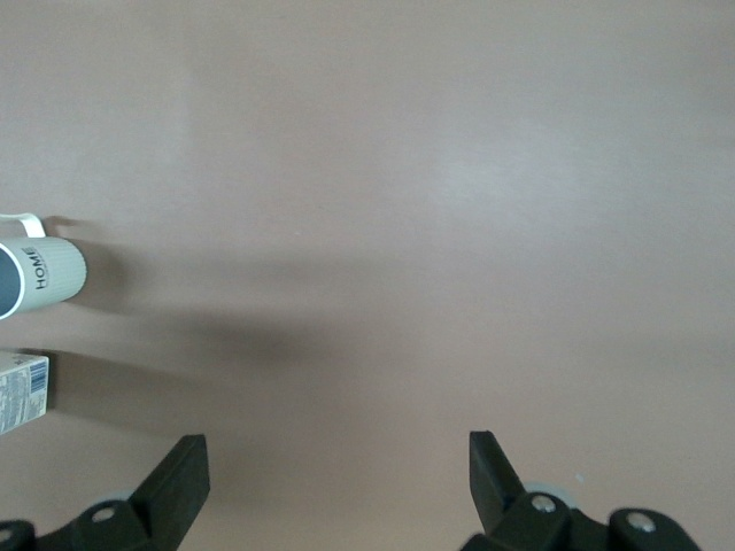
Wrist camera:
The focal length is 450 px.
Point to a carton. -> 23,389
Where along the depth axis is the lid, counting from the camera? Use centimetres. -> Not in view.
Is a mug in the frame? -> Yes.
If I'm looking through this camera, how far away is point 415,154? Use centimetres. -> 48.4 centimeters.
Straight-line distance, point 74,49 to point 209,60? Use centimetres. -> 15.1 centimeters.
